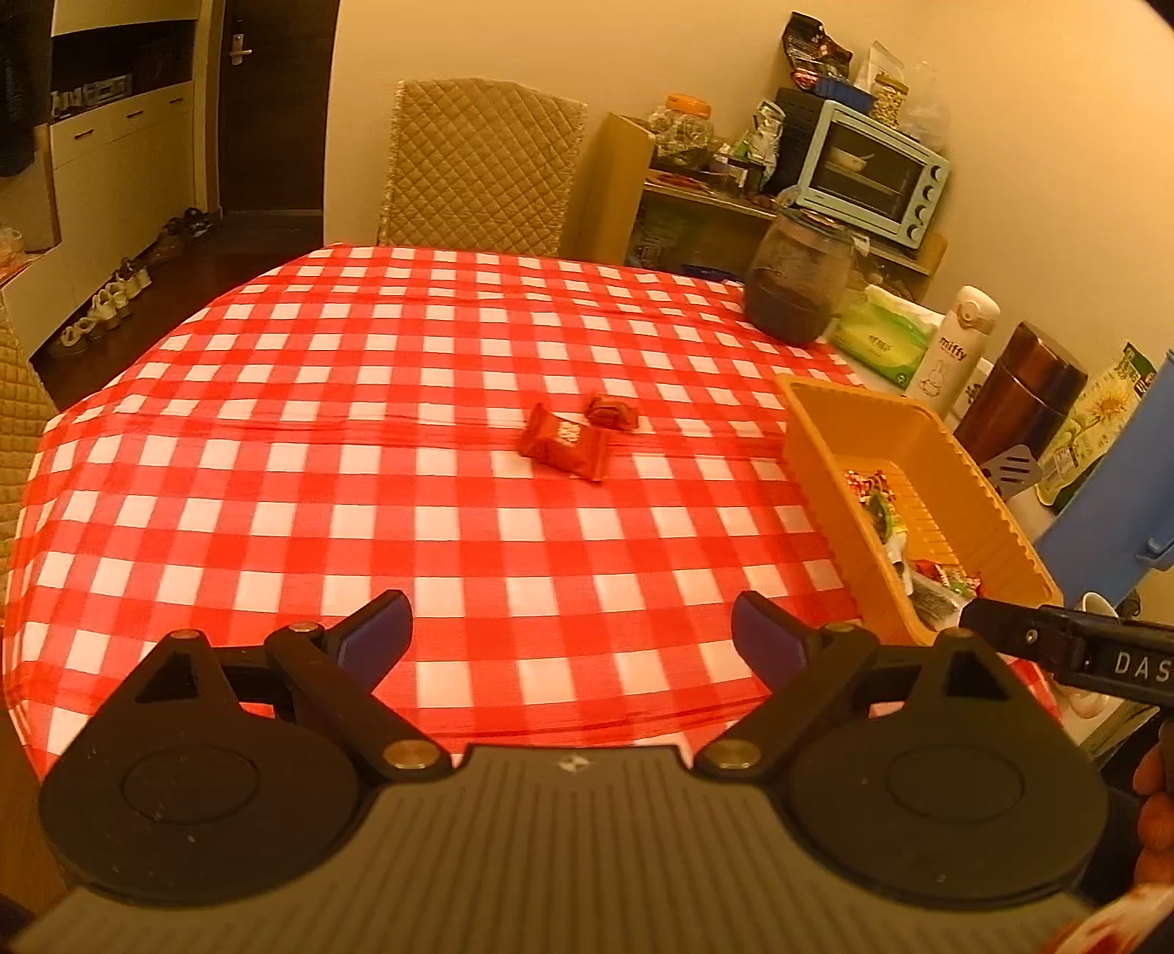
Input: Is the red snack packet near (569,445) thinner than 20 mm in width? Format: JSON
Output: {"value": false}
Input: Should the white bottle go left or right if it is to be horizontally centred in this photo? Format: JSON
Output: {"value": "left"}
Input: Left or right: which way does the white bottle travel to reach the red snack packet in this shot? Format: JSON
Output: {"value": "left"}
